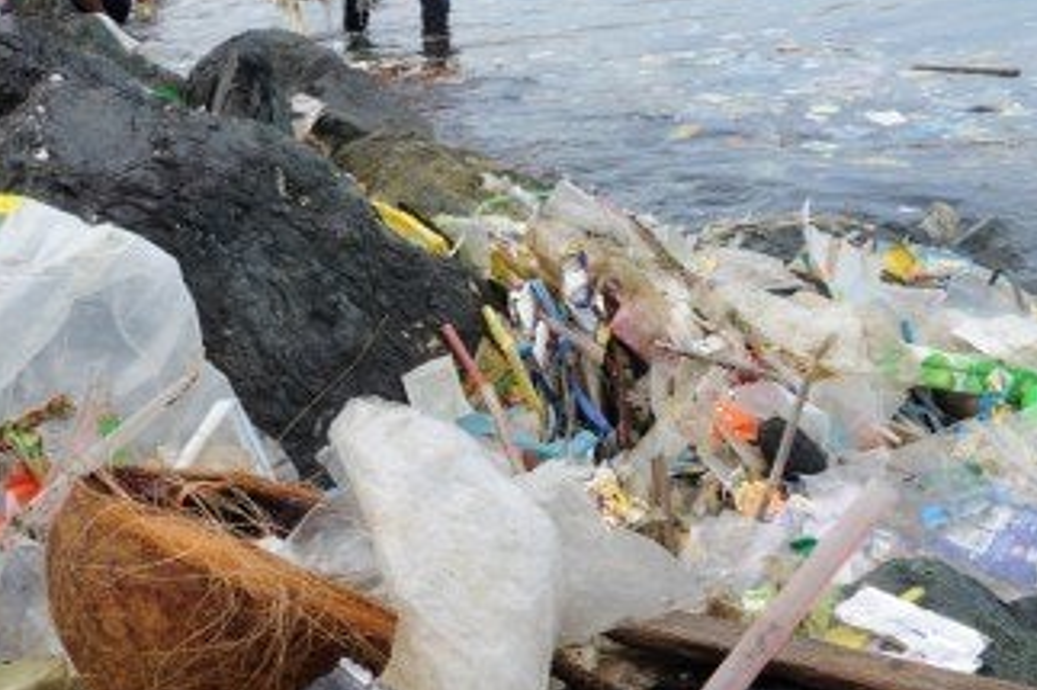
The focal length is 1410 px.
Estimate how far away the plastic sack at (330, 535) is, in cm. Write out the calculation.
Edge pixels: (267, 539), (380, 594)
Actual size ~ 19.7 cm
Size in the image = sqrt((380 - 267)**2 + (594 - 539)**2) = 126 px
Distance from the camera = focal length * actual size / size in the image = 1410 * 19.7 / 126 = 220.5 cm
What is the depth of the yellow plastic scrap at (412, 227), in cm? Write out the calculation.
Edge pixels: (369, 202), (454, 253)
Actual size ~ 34.9 cm
Size in the image = sqrt((454 - 369)**2 + (253 - 202)**2) = 99 px
Distance from the camera = focal length * actual size / size in the image = 1410 * 34.9 / 99 = 497.1 cm
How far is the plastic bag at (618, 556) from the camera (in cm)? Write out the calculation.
Edge pixels: (556, 460), (609, 630)
Actual size ~ 26.2 cm
Size in the image = sqrt((609 - 556)**2 + (630 - 460)**2) = 178 px
Distance from the camera = focal length * actual size / size in the image = 1410 * 26.2 / 178 = 207.5 cm
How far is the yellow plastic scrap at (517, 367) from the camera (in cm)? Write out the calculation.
Edge pixels: (484, 306), (536, 416)
Actual size ~ 36.3 cm
Size in the image = sqrt((536 - 484)**2 + (416 - 306)**2) = 122 px
Distance from the camera = focal length * actual size / size in the image = 1410 * 36.3 / 122 = 419.5 cm
